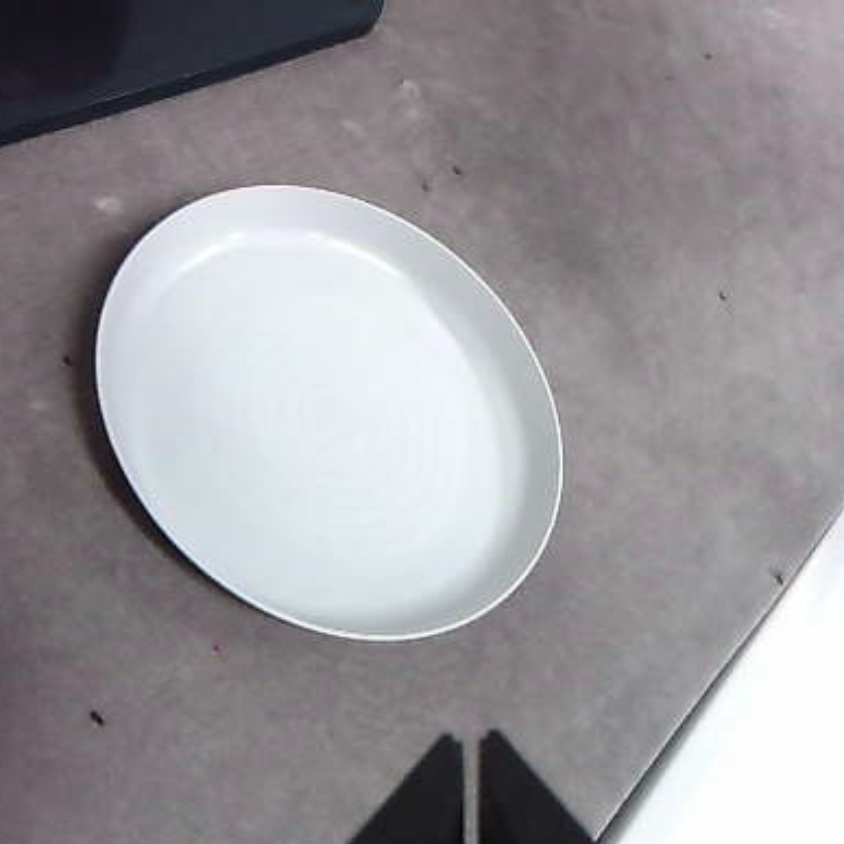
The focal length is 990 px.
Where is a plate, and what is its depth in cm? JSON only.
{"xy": [193, 262], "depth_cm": 37.1}
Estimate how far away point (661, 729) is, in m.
0.414
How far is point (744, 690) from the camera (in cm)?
44.6
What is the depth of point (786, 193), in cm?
61.5
